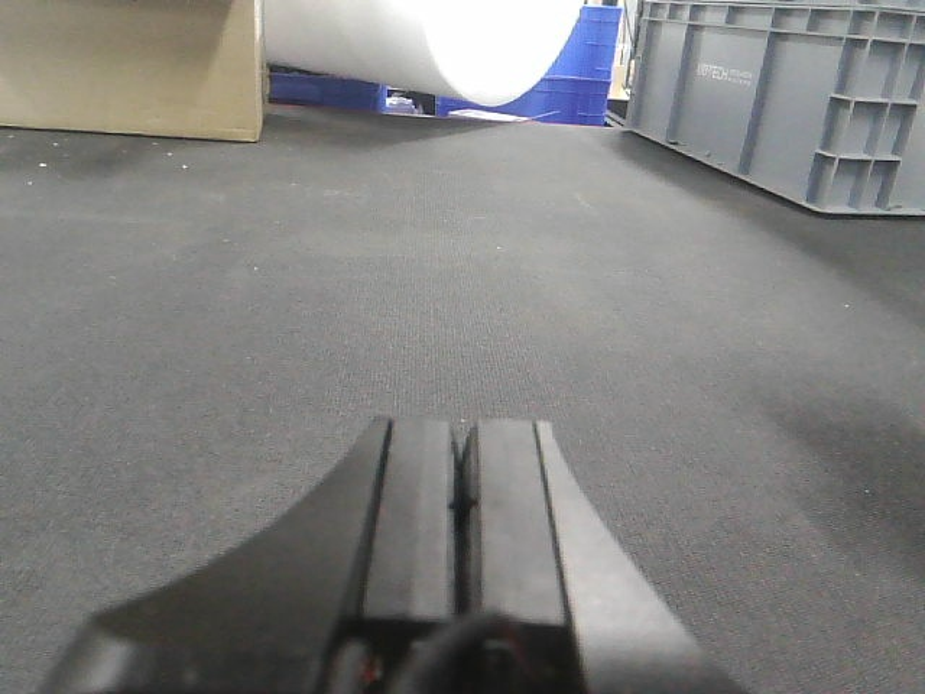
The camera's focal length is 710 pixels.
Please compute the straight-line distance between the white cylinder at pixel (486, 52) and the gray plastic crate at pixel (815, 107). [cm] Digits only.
51.1
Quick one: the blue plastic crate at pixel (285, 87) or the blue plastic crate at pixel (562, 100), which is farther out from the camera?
blue plastic crate at pixel (562, 100)
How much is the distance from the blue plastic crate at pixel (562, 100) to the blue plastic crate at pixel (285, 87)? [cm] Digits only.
63.9
